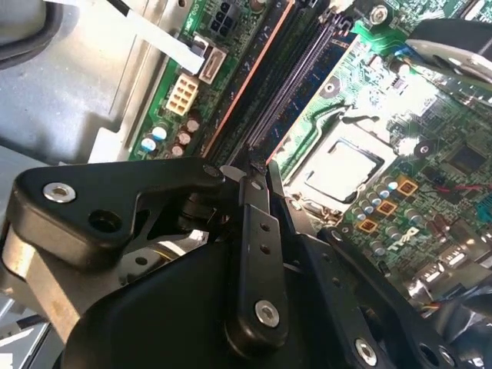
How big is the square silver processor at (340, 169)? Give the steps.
Actual span ≈ 5.4 cm
Opposite edges: (313, 200), (371, 135)
Apparent span = √((371 − 313)² + (200 − 135)²) = 87 px
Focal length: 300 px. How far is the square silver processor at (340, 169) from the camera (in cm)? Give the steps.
Depth = focal length × actual span ÷ apparent span = 300 × 5.4 ÷ 87 = 18.6 cm
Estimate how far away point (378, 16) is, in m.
0.146
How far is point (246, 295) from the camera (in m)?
0.065
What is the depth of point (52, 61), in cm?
17.0
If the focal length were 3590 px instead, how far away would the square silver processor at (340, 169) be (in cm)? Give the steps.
Depth = focal length × actual span ÷ apparent span = 3590 × 5.4 ÷ 87 = 222.8 cm
